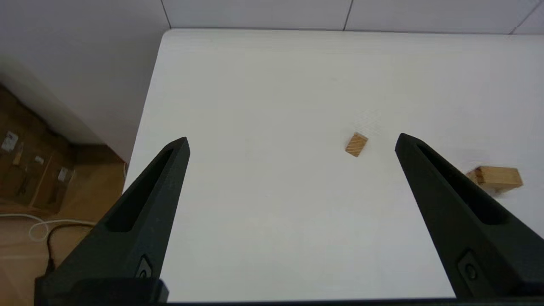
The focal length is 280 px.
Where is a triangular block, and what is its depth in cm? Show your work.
Position in the image: (355, 144)
Edges: (350, 154), (362, 135)
Apparent span = √((362 - 350)² + (154 - 135)²) = 22 px
Actual span ≈ 3.8 cm
Distance = focal length × actual span / apparent span = 280 × 3.8 / 22 = 48.4 cm
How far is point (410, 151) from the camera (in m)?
0.114
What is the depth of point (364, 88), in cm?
55.6
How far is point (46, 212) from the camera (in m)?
1.124
